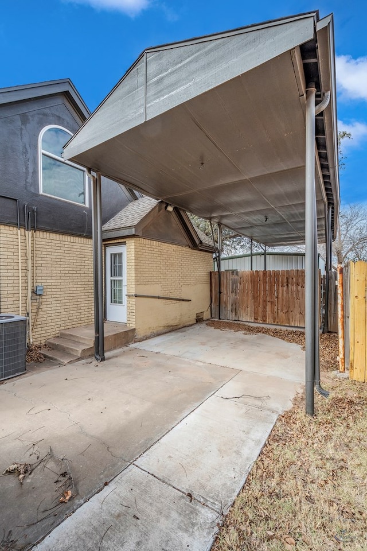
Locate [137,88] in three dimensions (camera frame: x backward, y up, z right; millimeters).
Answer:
(-3742, 2724, -672)

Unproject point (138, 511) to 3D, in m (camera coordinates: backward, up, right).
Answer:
(-1.87, -1.72, -0.33)

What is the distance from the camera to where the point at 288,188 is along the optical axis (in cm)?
621

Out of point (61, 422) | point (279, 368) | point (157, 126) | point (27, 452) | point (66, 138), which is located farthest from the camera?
point (66, 138)

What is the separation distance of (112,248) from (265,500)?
21.2 ft

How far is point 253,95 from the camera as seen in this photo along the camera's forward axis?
3209mm

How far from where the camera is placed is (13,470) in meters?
2.28

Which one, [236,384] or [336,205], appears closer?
[236,384]

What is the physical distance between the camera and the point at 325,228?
8156mm

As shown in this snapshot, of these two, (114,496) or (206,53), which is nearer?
(114,496)

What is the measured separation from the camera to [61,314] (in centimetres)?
639

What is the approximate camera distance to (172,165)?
510 cm

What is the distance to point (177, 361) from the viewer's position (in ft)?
17.3

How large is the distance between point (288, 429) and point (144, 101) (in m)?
4.59

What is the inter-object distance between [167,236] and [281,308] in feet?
15.3

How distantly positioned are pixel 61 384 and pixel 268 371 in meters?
3.55

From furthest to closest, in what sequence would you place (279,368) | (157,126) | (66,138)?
(66,138), (279,368), (157,126)

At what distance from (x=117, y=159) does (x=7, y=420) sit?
4.37 metres

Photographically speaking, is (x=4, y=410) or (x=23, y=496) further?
(x=4, y=410)

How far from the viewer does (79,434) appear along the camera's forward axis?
9.25 ft

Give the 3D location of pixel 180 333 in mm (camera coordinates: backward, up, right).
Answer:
(-7898, -1770, -79)

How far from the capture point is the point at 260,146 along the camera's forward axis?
4.41 metres

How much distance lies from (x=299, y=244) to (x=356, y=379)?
11806 mm
